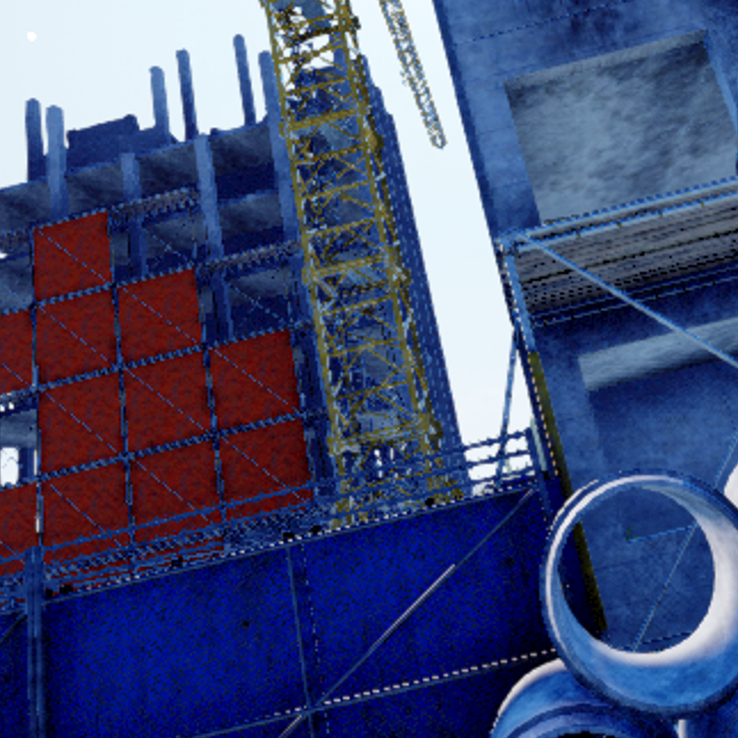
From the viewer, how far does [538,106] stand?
1128cm

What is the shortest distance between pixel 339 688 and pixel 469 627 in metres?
1.02

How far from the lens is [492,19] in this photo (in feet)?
32.1

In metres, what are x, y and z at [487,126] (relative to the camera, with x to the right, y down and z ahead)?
(1.63, -3.33, 9.53)

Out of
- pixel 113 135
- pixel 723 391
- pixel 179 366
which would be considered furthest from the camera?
pixel 113 135

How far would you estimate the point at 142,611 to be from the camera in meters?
6.17

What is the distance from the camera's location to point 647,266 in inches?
300

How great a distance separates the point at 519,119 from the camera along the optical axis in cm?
1164

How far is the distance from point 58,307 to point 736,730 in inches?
1466

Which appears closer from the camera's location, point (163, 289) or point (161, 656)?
point (161, 656)

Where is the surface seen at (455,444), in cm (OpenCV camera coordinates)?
(599, 471, 4896)

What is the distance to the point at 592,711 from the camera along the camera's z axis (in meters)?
3.92

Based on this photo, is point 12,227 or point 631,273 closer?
point 631,273

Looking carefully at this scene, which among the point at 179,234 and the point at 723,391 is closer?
the point at 723,391

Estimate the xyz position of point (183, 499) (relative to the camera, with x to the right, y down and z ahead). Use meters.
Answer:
(-7.49, 5.20, 33.70)

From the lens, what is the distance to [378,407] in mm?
34449

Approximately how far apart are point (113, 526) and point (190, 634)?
1183 inches

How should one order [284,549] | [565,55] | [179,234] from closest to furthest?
[284,549]
[565,55]
[179,234]

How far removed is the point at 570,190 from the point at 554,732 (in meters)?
12.9

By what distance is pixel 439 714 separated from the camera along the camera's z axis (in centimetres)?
549

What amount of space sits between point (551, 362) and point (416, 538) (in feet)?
12.7

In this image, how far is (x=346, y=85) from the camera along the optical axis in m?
37.3

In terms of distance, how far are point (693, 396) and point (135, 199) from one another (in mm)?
31661
